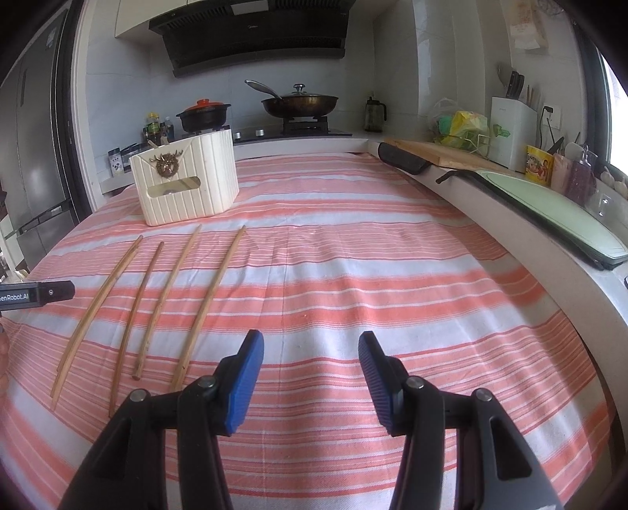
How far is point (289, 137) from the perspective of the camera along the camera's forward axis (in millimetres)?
741

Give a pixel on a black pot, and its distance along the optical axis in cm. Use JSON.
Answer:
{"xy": [204, 116], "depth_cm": 77.0}

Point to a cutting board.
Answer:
[443, 153]

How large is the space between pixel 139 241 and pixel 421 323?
0.364 m

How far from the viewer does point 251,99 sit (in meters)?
1.004

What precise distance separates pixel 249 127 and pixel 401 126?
0.771 meters

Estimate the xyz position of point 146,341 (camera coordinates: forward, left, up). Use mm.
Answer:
(152, 128, -55)

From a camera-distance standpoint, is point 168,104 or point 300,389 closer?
point 300,389

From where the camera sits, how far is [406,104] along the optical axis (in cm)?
75.6

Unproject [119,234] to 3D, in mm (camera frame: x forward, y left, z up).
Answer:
(321, 333, 65)

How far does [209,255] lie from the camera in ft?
0.818

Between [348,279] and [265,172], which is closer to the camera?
[348,279]

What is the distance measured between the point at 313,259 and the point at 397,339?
11.5 cm

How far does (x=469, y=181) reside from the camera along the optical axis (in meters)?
0.276

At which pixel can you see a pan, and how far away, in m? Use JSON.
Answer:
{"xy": [300, 102], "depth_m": 0.741}

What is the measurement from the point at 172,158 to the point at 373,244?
29.6 cm

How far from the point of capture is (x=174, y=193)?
30.9 cm

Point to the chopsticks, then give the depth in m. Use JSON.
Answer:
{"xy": [210, 297], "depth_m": 0.193}

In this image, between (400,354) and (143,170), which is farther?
(143,170)

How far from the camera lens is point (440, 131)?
0.643 metres

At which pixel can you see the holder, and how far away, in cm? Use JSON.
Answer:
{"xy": [184, 184], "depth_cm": 30.4}

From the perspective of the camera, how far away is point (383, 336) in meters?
0.157
